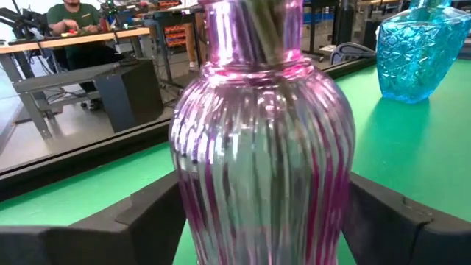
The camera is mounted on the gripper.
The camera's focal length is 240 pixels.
- pixel of the pink vase: (262, 169)
